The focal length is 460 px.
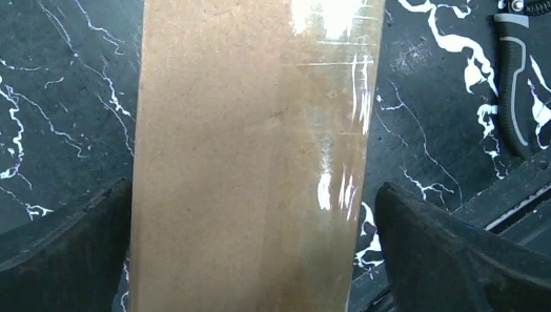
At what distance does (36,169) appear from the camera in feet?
0.944

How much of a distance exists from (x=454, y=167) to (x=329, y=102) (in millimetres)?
245

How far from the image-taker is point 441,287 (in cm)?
9.9

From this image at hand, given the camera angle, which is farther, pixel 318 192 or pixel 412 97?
pixel 412 97

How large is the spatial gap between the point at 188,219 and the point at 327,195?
0.037 meters

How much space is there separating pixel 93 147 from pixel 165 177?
196mm

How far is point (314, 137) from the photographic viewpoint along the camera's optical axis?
11.6cm

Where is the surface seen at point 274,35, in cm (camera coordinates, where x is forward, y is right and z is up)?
(11.0, 0.0, 2.9)

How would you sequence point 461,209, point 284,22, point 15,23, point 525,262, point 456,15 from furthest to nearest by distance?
1. point 461,209
2. point 456,15
3. point 15,23
4. point 284,22
5. point 525,262

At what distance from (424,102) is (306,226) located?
8.91 inches

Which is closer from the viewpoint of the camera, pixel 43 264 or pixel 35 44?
pixel 43 264

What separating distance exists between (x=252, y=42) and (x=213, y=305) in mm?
69

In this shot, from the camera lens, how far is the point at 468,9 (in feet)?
1.013

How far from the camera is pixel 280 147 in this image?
0.378ft

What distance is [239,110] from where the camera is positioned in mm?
113

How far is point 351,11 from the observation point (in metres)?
0.113

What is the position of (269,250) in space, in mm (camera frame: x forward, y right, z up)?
(119, -2, -24)

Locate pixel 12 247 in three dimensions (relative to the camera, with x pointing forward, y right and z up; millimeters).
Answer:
(88, -52, -18)

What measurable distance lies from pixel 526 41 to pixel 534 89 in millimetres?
39

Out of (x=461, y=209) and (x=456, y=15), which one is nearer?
(x=456, y=15)

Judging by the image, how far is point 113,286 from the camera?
131 mm

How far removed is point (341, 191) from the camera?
0.122m

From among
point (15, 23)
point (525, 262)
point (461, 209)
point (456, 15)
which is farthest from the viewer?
point (461, 209)
